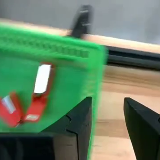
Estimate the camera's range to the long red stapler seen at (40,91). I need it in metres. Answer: 0.16 metres
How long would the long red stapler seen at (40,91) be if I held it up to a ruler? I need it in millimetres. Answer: 69 millimetres
